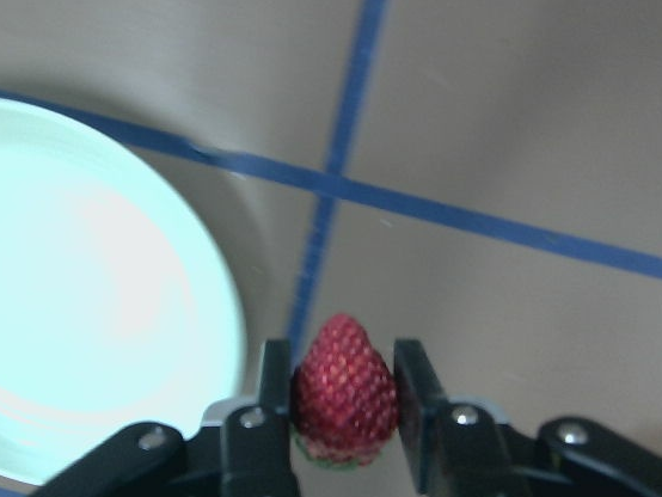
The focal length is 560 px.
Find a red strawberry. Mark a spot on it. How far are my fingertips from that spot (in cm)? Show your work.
Where the fingertips would meet: at (343, 371), depth ≈ 15.9 cm
Red strawberry: at (343, 384), depth ≈ 13.8 cm
Forward = object depth - fingertip depth = 13.8 - 15.9 = -2.1 cm
Right of the fingertips ≈ -0.2 cm
Down from the fingertips ≈ -0.2 cm
Distance = √(forward² + right² + down²) = √((-2.1)² + (-0.2)² + (-0.2)²) = 2.1 cm
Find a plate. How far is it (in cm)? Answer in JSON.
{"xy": [77, 316], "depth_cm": 26.7}
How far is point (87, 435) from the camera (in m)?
0.29
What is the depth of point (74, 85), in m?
0.23
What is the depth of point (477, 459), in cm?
9.5
